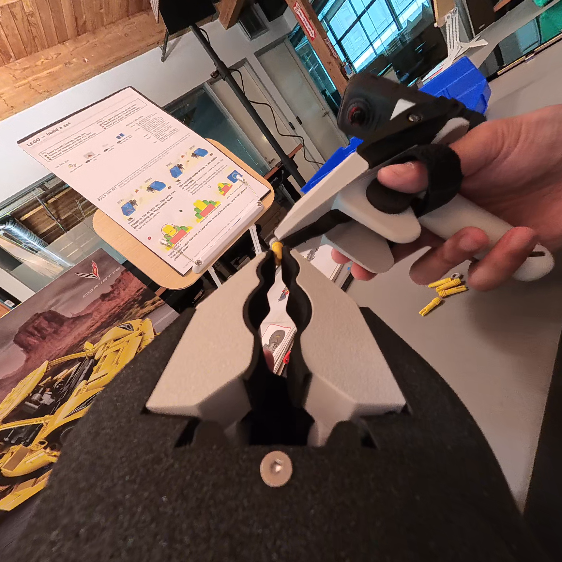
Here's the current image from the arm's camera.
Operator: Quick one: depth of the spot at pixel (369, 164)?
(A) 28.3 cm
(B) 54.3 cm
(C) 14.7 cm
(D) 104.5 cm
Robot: (C)
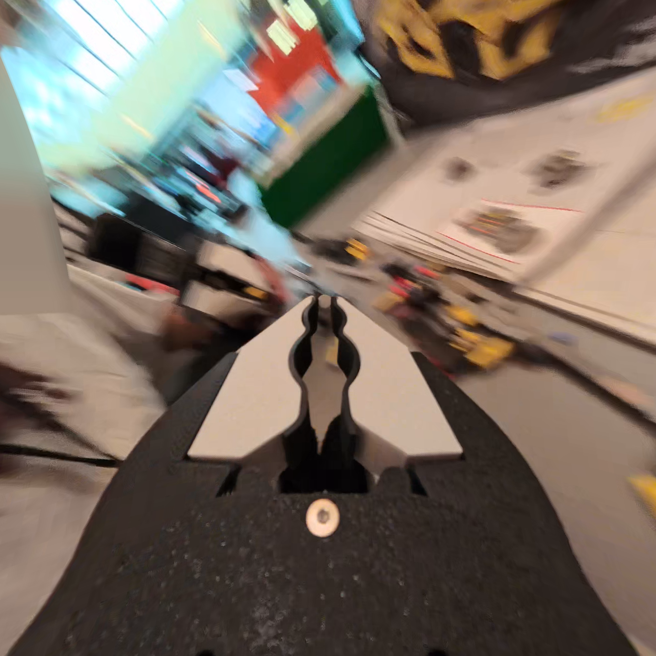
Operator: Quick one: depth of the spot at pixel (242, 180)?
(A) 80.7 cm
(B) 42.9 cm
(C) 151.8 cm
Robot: (C)
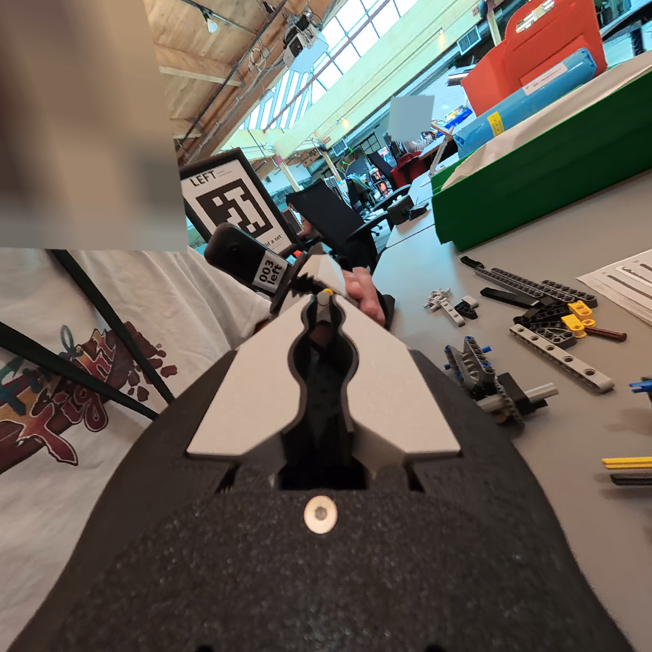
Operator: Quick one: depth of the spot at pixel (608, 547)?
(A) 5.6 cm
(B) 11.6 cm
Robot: (B)
